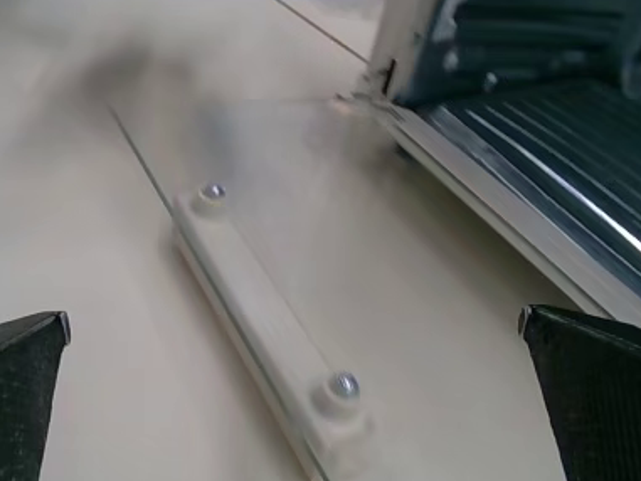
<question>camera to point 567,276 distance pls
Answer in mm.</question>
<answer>263 mm.</answer>
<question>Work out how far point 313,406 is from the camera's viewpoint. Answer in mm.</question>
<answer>192 mm.</answer>
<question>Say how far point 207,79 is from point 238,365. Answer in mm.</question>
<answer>235 mm.</answer>
